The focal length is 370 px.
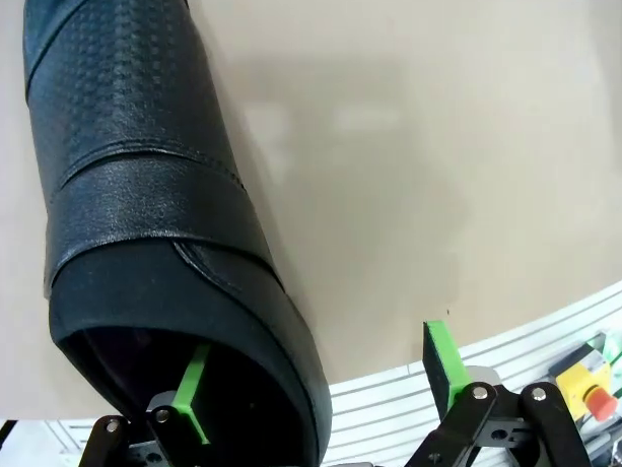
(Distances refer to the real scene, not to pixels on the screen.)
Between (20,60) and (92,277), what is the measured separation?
156 mm

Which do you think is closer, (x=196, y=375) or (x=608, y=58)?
(x=196, y=375)

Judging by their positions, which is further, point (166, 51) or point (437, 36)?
point (437, 36)

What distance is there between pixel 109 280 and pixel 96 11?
0.101 metres

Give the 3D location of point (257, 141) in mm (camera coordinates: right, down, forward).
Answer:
(-24, -41, 162)

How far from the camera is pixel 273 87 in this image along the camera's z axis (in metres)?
0.155

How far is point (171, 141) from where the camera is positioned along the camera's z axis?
0.333 feet

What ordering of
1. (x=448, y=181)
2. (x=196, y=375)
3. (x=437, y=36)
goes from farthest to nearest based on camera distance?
(x=448, y=181), (x=437, y=36), (x=196, y=375)

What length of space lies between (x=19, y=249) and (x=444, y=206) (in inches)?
9.46

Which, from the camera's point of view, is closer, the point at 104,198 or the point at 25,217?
the point at 104,198

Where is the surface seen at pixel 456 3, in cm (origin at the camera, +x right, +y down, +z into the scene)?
(7.0, -11.2, 14.5)

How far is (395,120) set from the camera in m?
0.163

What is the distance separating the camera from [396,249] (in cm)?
18.4

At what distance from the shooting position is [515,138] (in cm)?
16.9

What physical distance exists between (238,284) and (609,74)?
23.9 centimetres

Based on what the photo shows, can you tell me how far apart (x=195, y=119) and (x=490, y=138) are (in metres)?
0.141

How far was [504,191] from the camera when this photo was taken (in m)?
0.178

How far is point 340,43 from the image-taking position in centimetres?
15.0

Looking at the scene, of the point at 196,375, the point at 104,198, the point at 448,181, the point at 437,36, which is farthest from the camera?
the point at 448,181

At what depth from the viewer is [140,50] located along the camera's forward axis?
0.345 feet

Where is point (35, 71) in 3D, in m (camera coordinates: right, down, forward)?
(-0.115, -0.067, 0.112)

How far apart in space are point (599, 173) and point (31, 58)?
30.8 cm

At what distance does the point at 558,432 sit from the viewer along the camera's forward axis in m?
0.071
